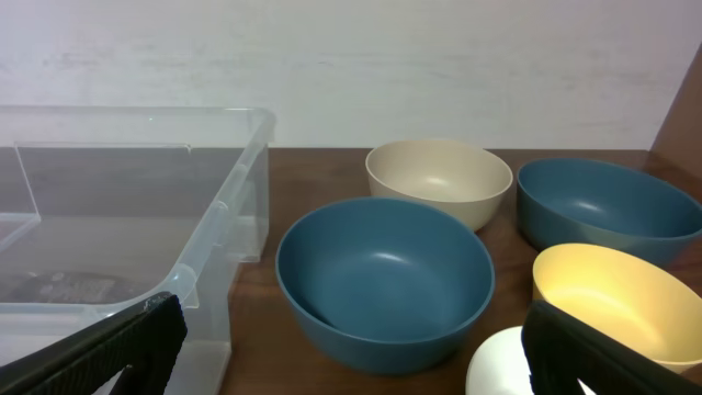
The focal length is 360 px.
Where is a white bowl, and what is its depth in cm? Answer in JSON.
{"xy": [442, 173], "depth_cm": 48.6}
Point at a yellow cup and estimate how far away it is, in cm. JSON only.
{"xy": [596, 281], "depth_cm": 31.8}
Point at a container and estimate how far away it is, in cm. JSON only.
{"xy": [135, 215], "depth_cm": 40.9}
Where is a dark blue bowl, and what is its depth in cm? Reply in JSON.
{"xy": [590, 202], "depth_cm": 43.1}
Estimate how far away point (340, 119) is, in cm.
56.7
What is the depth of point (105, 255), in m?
0.361
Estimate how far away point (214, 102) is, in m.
0.546
